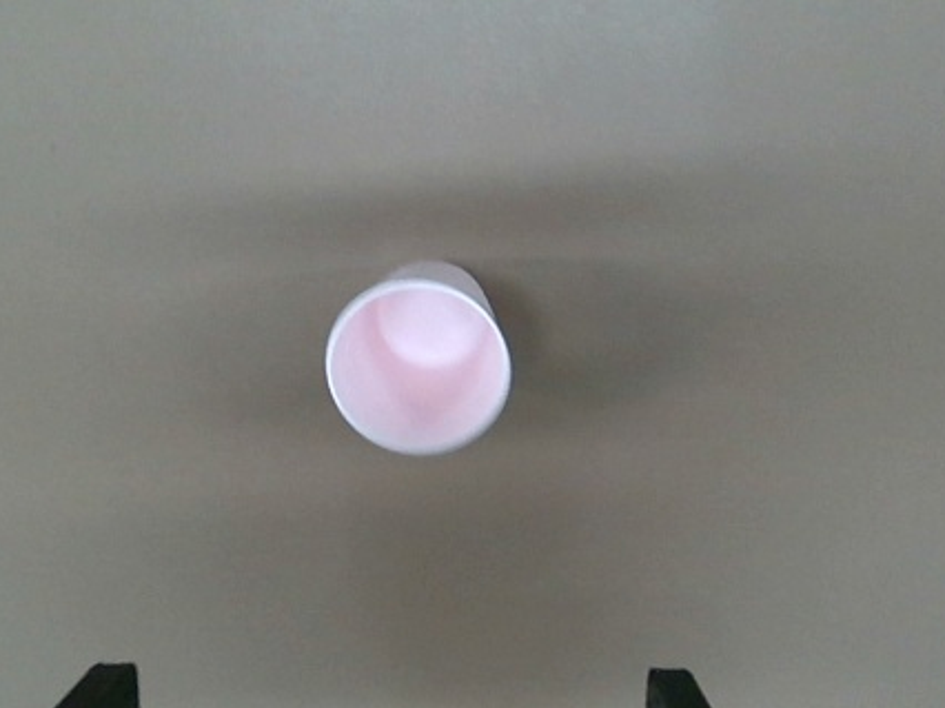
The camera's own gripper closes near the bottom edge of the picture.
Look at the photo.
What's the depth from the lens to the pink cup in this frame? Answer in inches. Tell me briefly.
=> 16.9 inches, roughly.
